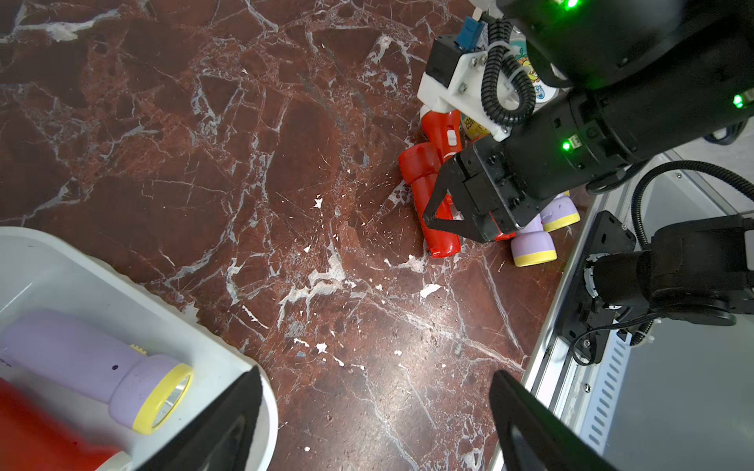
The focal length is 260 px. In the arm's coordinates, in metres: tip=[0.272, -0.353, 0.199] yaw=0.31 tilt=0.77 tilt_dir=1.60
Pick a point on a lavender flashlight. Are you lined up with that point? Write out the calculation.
Lavender flashlight: at (87, 350)
Where the gripper would land, going straight down: (328, 335)
Offset right in the picture ≈ -0.173 m
Offset up in the picture ≈ -0.002 m
Picture right, in the arm's axes = (cos(yaw), sin(yaw)) = (cos(0.31), sin(0.31)) = (0.952, 0.305)
Picture up, in the arm's axes = (-sin(yaw), cos(yaw)) = (-0.305, 0.952)
Move = offset right × picture right + offset up × picture up = -0.173 × (0.952, 0.305) + (-0.002) × (-0.305, 0.952) = (-0.164, -0.055) m
Target = tip + move = (0.272, -0.353) + (-0.164, -0.055) = (0.108, -0.408) m
Length of the move = √((-0.164)² + (-0.055)²) = 0.173 m
Lined up (within 0.02 m)? 0.173 ≥ 0.02, so no
